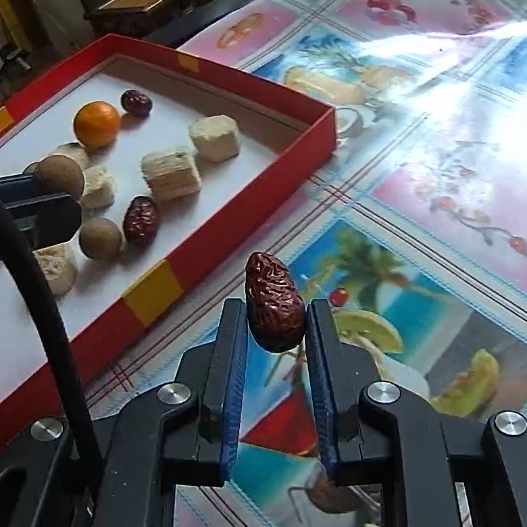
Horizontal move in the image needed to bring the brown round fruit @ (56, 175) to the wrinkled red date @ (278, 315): right.
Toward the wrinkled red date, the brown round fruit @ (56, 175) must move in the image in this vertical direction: down.
